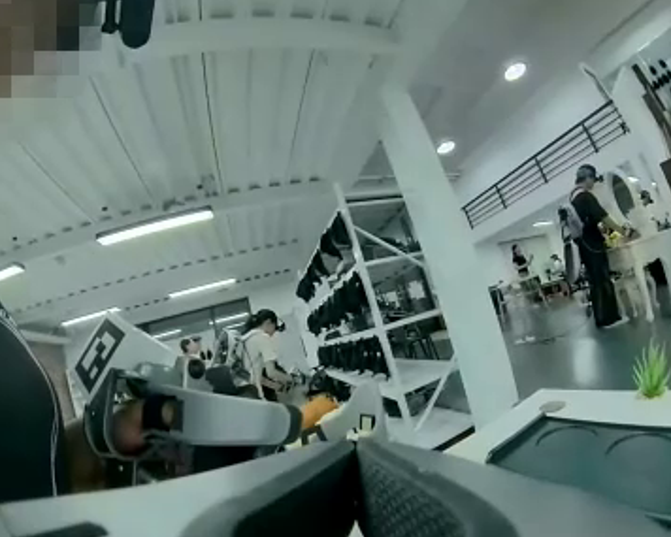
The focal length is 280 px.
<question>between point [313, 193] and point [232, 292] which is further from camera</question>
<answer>point [232, 292]</answer>
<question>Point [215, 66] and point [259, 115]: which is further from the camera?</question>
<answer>point [259, 115]</answer>
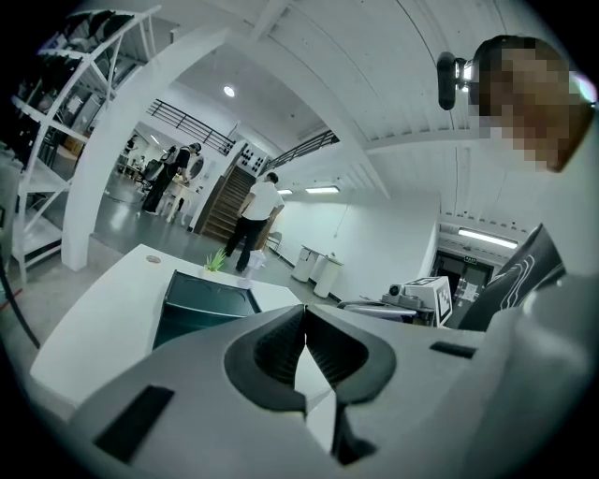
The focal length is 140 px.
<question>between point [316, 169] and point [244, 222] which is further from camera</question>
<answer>point [316, 169]</answer>
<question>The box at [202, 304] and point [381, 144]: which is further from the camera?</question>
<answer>point [381, 144]</answer>
